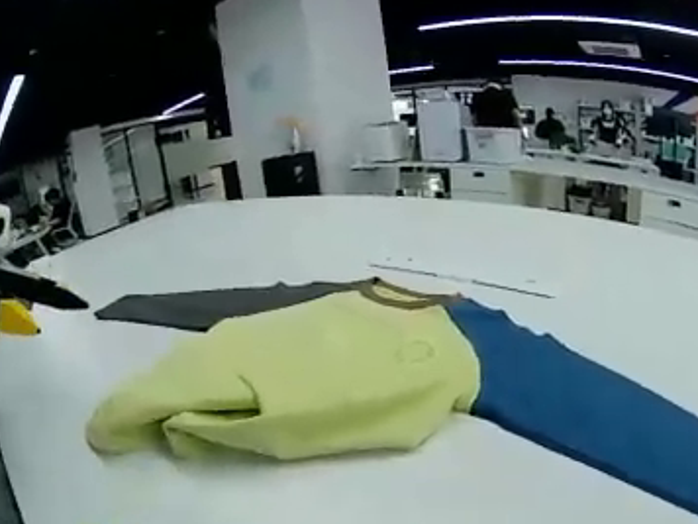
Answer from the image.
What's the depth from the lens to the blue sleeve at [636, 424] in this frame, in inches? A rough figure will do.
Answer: It's about 10in away.
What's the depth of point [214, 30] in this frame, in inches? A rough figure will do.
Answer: It's about 135in away.
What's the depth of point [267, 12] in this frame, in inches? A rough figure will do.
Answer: It's about 112in away.
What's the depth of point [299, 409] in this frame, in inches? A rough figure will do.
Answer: It's about 11in away.
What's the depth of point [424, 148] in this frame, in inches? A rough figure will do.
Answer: It's about 101in away.
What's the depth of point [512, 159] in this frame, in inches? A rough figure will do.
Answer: It's about 94in away.
